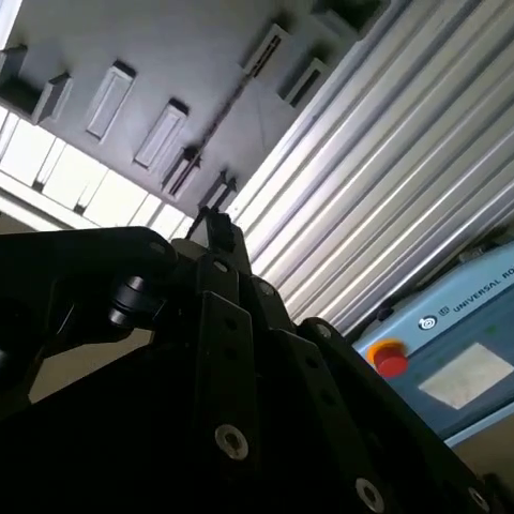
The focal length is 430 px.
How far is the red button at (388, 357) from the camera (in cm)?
40.3
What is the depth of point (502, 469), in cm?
58.6
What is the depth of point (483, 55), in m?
0.311
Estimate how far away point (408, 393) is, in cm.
45.3
